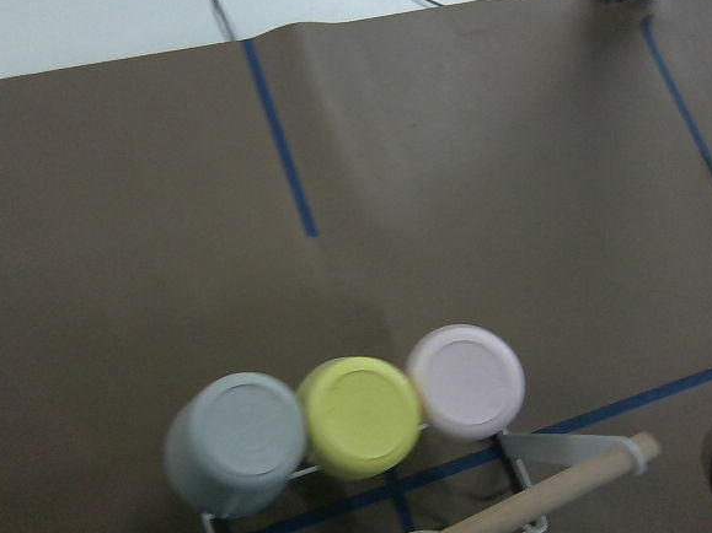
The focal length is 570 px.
### In this picture, how far from the camera is pixel (166, 173)?
[1] 28.4 centimetres
[2] 77.4 centimetres
[3] 46.9 centimetres
[4] 17.2 centimetres
3

### In this picture, how far from the camera is pixel (446, 235)?
[1] 33.4 centimetres
[2] 49.2 centimetres
2

### In this picture, how far from the camera is pixel (162, 84)?
[1] 12.0 centimetres
[2] 24.3 centimetres
[3] 48.9 centimetres
[4] 6.0 centimetres
3

### In this picture, how far from the camera is pixel (183, 383)?
[1] 71.0 centimetres
[2] 117.4 centimetres
[3] 42.9 centimetres
3

### In this picture, how far from the camera is pixel (78, 424)?
[1] 148.8 centimetres
[2] 96.9 centimetres
[3] 41.1 centimetres
[4] 63.1 centimetres
3

### In this picture, how far from the camera is pixel (400, 213)?
[1] 10.6 centimetres
[2] 49.1 centimetres
[3] 22.8 centimetres
[4] 4.9 centimetres
2

### How far does pixel (228, 132) lie from the point of view of this shot?
[1] 48.7 centimetres
[2] 25.0 centimetres
[3] 6.6 centimetres
[4] 12.8 centimetres
1

